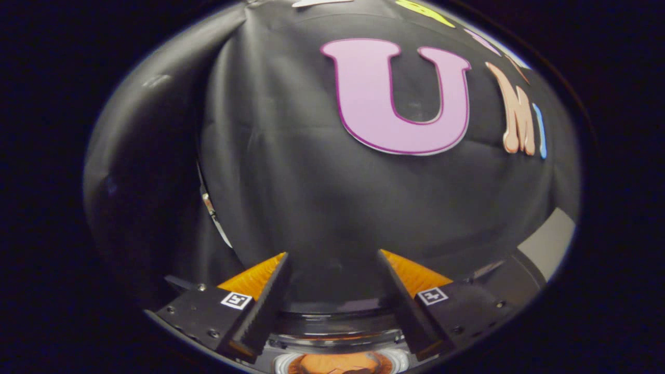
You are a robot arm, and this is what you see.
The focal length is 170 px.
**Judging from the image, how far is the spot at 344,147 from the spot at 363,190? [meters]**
0.101

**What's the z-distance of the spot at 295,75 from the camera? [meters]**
0.241

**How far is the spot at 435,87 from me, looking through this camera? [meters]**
0.229

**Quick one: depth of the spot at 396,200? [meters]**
0.333

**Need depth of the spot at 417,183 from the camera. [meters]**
0.318

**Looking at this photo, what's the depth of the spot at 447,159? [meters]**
0.294

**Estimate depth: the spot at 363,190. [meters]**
0.328

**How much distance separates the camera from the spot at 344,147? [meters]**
0.301

